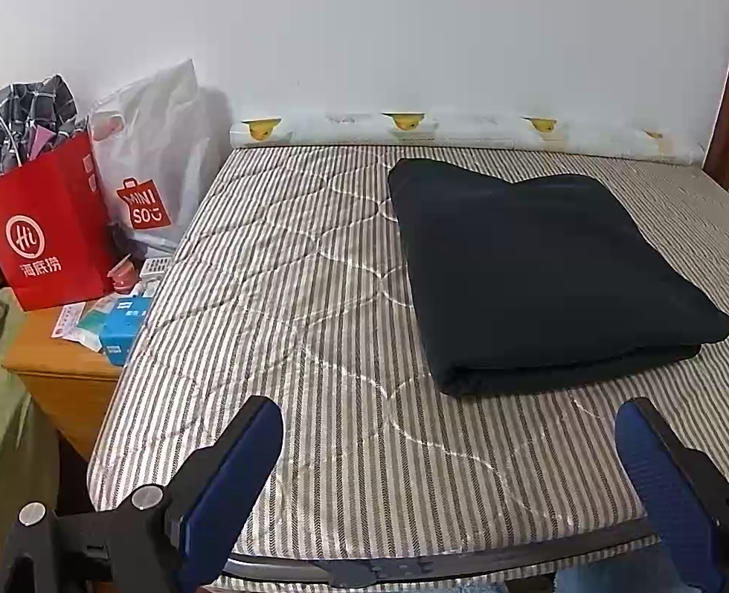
The range offset of the rolled printed sheet located at column 457, row 129 beyond the dark garment located at column 546, row 274 is 357 millimeters.
The distance of the rolled printed sheet located at column 457, row 129 from the dark garment located at column 546, row 274 is about 445 millimeters.
The wooden nightstand located at column 62, row 363 is at a depth of 596 millimeters.
Comparing point column 142, row 341 and point column 456, row 472, the smaller distance from the camera belongs to point column 456, row 472.
Depth-wise, point column 70, row 214 exceeds point column 283, row 241 by 84 millimeters.
Seen from the camera, point column 428, row 501 lies at a depth of 282 millimeters.
